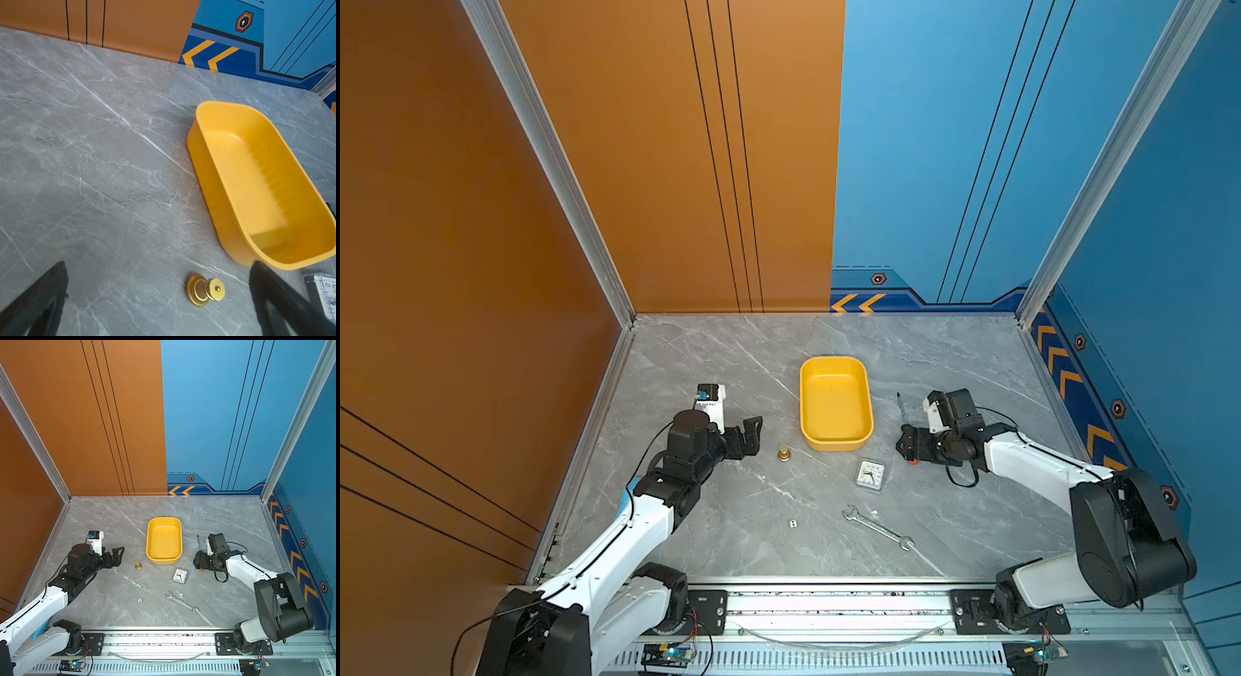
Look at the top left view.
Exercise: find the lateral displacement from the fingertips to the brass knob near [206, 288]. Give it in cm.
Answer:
right: 4.7 centimeters
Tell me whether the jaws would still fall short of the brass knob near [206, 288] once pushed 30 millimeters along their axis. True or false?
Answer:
true
